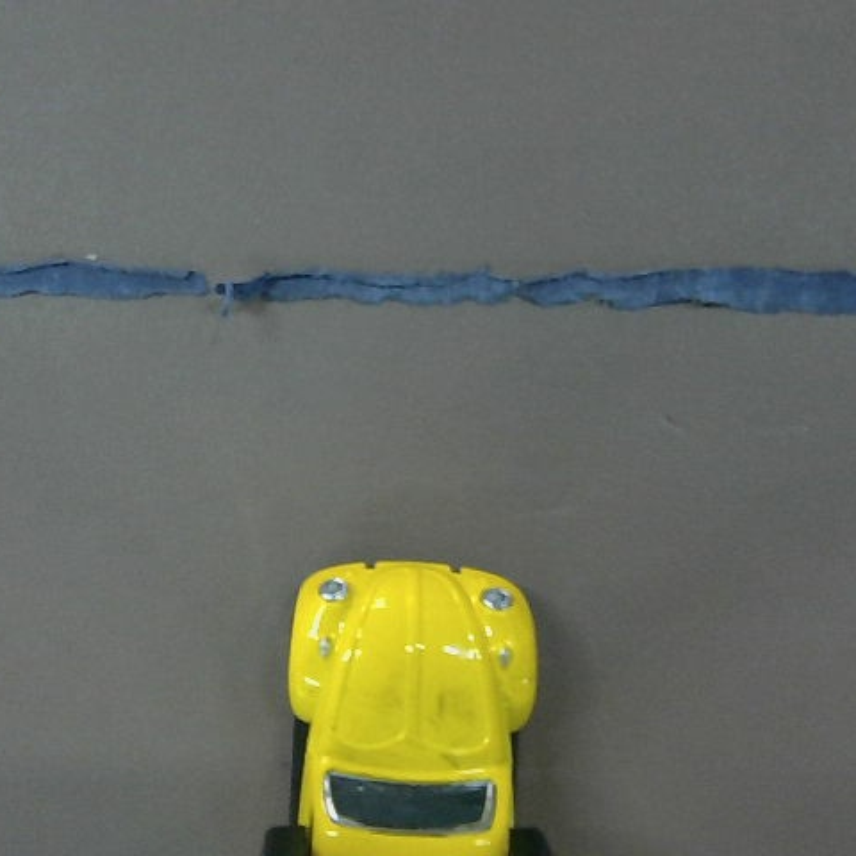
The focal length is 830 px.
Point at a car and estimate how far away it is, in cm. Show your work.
Position in the image: (412, 655)
Edges: (293, 708), (532, 708)
Size in the image = 532 − 293 = 239 px
Physical size ≈ 4.3 cm
Distance from the camera = focal length × physical size / size in the image = 830 × 4.3 / 239 = 14.9 cm
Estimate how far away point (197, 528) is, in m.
0.181
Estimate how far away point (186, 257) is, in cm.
18.3
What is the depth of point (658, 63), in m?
0.178
